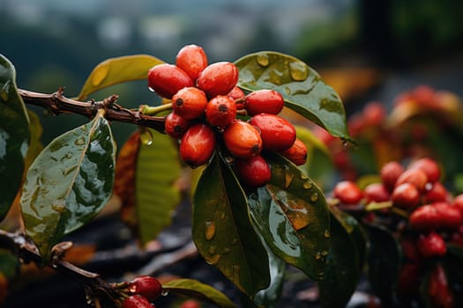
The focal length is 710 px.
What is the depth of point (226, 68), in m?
0.237
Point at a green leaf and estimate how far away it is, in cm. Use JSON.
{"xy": [68, 183], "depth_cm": 22.9}
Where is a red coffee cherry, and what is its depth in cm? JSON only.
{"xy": [274, 131], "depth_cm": 23.7}
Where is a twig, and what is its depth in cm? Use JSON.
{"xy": [90, 107], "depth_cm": 24.8}
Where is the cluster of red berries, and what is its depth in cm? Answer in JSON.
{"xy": [222, 113], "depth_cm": 22.8}
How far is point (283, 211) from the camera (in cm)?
24.8
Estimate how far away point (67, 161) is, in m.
0.235
